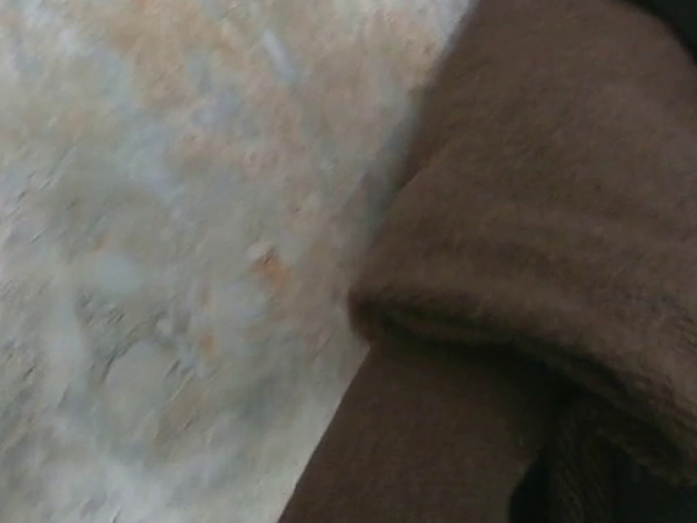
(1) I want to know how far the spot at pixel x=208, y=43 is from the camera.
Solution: Around 4.7 in
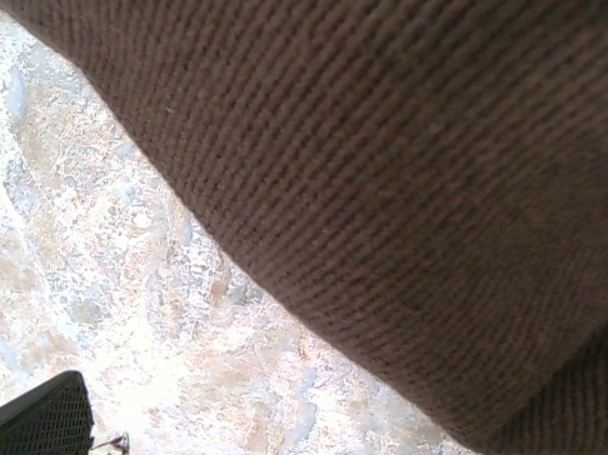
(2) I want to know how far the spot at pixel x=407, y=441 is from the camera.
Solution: Around 5.2 in
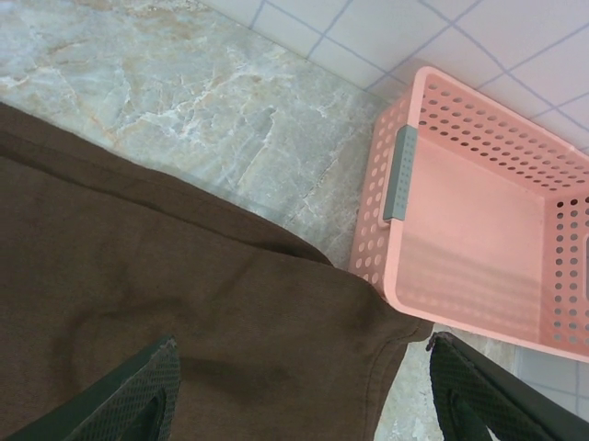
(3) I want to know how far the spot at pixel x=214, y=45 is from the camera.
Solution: Around 12.7 in
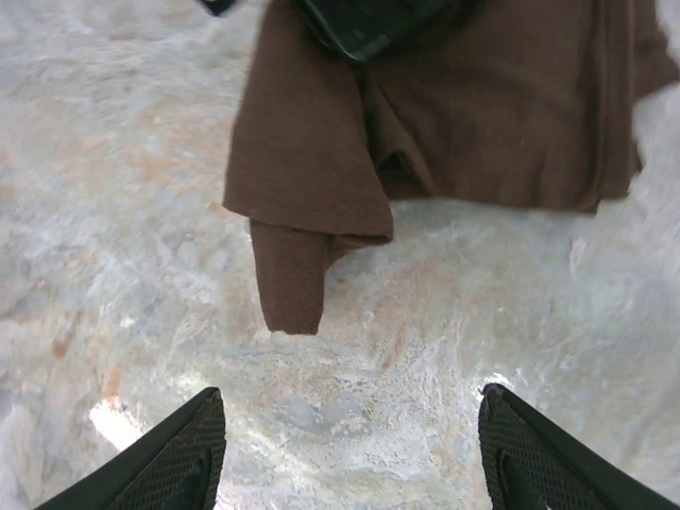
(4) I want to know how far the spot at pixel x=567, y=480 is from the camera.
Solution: Around 2.3 in
